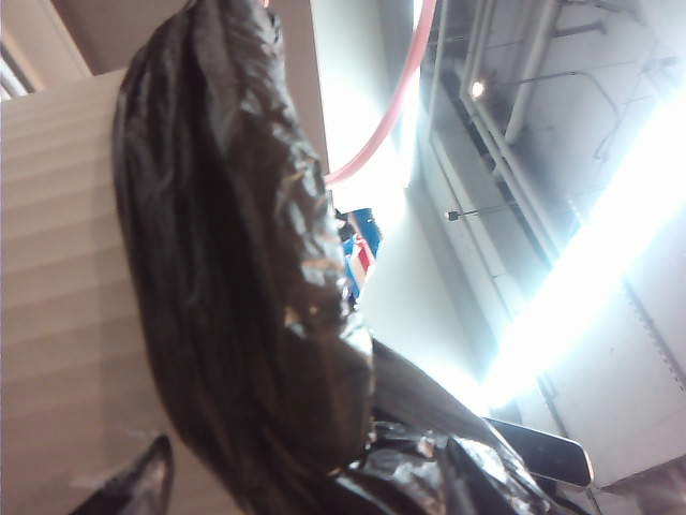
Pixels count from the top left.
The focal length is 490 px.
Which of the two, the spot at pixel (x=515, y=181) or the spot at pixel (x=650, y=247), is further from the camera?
The spot at pixel (x=515, y=181).

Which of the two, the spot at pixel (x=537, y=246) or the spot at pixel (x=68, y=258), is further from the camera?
The spot at pixel (x=537, y=246).

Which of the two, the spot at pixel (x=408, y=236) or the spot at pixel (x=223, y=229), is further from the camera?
The spot at pixel (x=408, y=236).

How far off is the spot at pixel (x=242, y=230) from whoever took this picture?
0.12 m.

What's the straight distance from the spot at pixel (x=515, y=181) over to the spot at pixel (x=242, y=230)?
4.95 m.

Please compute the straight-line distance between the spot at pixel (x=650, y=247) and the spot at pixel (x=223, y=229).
2.97 m.

